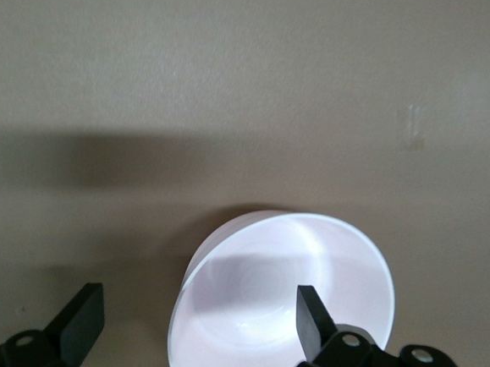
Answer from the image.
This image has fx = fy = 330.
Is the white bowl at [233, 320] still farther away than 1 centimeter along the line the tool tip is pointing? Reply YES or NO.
YES.
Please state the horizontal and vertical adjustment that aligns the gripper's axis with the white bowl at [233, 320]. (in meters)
0.017 to the right, 0.031 down
